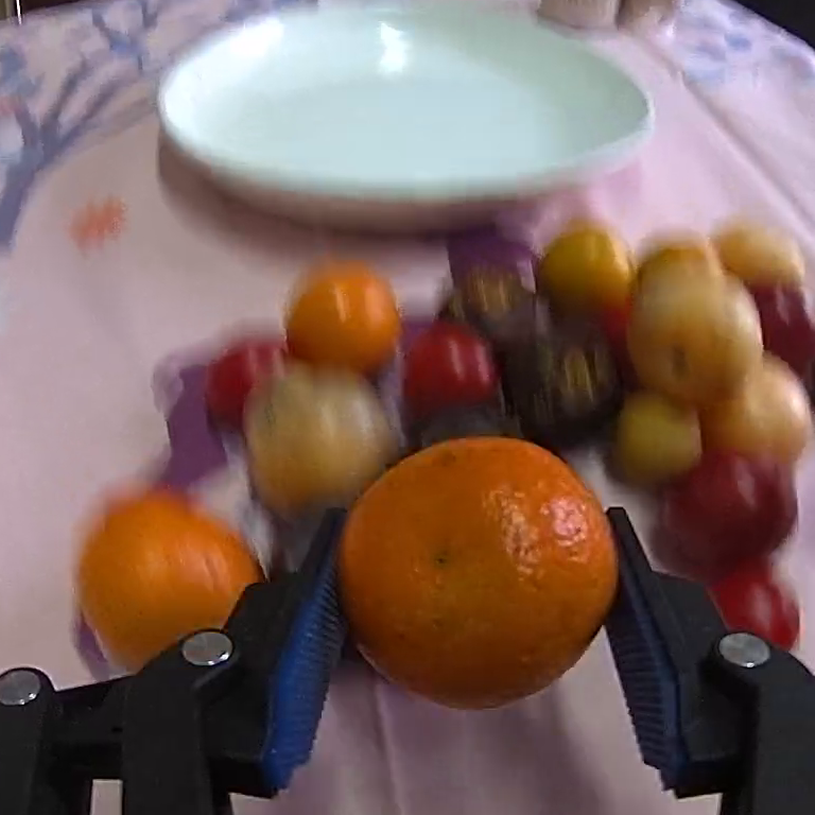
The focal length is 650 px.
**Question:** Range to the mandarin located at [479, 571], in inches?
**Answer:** I'd estimate 3.5 inches.

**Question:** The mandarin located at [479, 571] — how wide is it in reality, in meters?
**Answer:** That'd be about 0.044 meters.

